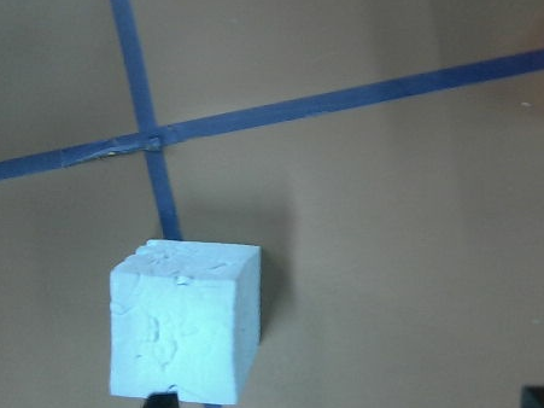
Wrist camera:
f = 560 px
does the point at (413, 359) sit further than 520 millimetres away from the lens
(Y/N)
N
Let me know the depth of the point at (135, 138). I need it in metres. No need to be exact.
around 0.30 metres
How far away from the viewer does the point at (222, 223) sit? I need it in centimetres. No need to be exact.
around 30 centimetres
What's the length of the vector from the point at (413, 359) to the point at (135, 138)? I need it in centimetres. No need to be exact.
around 19 centimetres
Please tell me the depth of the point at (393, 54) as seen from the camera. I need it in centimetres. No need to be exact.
around 27 centimetres
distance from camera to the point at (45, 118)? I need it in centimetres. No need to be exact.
around 30 centimetres
